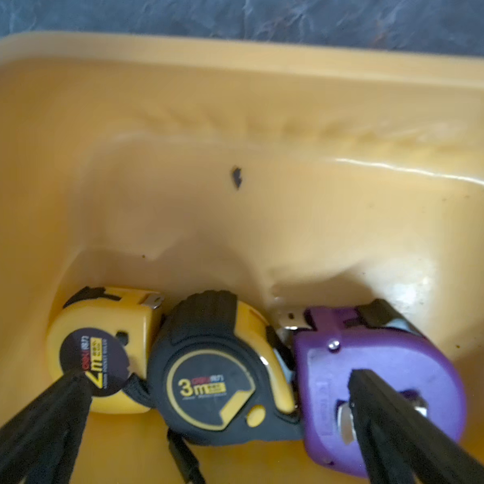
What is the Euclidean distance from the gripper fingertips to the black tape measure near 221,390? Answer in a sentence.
The straight-line distance between the gripper tips and the black tape measure near 221,390 is 0.9 in.
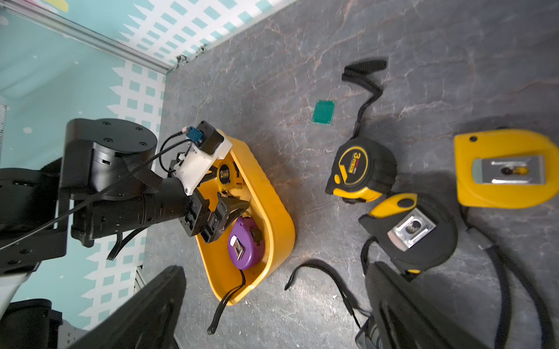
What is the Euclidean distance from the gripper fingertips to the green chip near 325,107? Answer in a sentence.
The straight-line distance between the gripper tips and the green chip near 325,107 is 9.1 in.
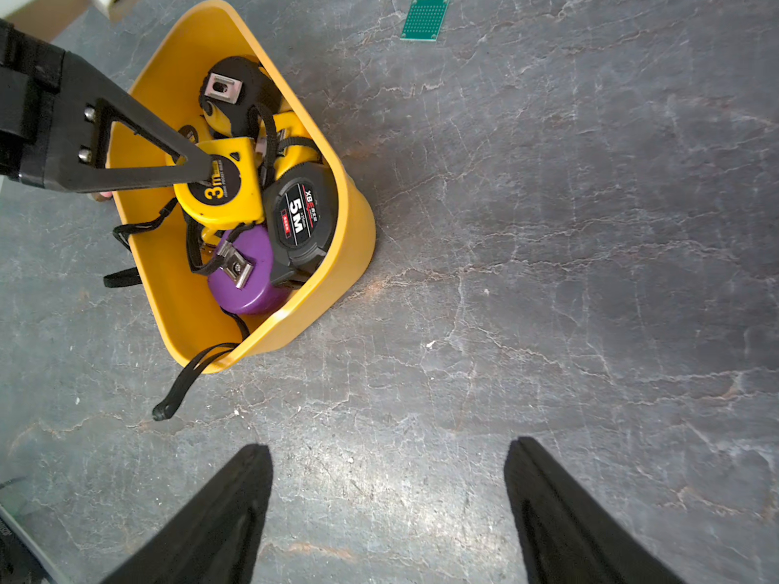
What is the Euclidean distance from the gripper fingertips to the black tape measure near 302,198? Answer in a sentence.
The straight-line distance between the gripper tips and the black tape measure near 302,198 is 6.8 in.
